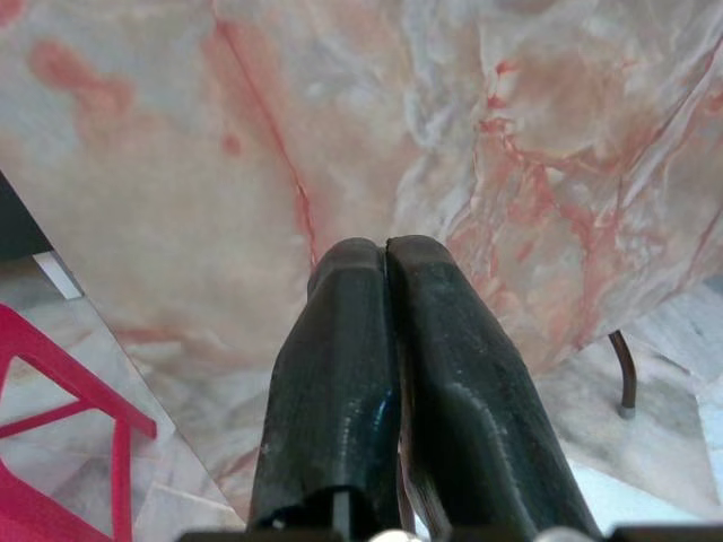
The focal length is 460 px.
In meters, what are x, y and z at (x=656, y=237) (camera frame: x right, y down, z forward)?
(0.370, -0.037, 0.561)

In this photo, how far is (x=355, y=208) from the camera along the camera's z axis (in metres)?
0.30

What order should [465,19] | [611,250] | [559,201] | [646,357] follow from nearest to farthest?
[465,19], [559,201], [611,250], [646,357]

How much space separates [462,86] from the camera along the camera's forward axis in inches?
11.44

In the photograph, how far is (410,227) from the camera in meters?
0.34

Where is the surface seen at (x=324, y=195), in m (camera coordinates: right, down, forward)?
(-0.022, -0.045, 0.286)

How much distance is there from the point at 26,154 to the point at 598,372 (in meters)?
1.02

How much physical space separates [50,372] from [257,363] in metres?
0.57

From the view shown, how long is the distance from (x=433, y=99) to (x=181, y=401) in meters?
0.27

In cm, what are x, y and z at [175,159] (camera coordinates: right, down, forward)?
(-9.4, -5.4, 23.0)

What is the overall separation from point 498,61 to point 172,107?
0.20m

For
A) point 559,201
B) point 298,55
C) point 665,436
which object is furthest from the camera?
point 665,436

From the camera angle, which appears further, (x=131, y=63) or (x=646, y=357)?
(x=646, y=357)

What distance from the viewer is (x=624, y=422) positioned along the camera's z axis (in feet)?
2.84

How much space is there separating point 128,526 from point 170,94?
81.9 centimetres

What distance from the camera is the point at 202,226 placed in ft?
0.84

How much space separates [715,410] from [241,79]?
1072 mm

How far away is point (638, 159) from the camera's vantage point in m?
0.44

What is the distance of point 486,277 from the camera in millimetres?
428

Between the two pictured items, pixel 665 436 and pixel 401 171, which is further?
pixel 665 436

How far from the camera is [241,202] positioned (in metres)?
0.26

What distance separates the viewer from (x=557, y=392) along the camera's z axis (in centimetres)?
91.7

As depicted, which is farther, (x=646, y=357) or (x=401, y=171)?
(x=646, y=357)
